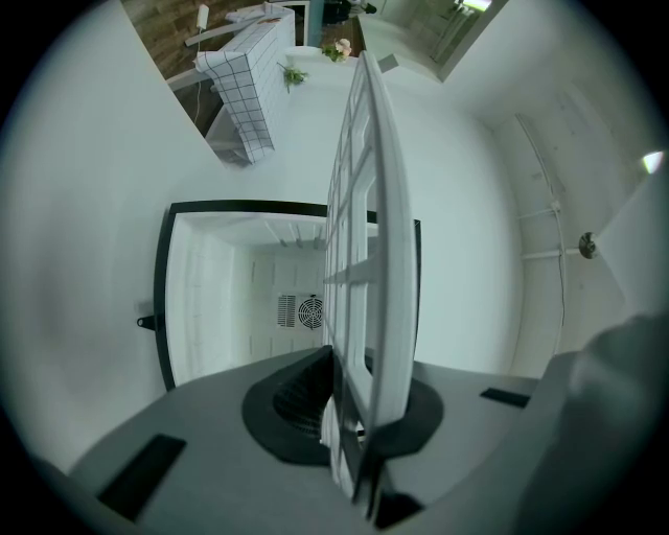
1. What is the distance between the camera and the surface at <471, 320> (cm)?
93.2 centimeters
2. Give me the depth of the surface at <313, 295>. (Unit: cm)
43.1 centimeters
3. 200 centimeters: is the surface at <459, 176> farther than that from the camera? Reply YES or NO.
NO
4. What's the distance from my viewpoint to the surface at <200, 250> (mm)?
270 millimeters
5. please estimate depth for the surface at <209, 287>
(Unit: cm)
31.5 centimeters
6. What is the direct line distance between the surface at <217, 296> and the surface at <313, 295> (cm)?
25.6 centimeters
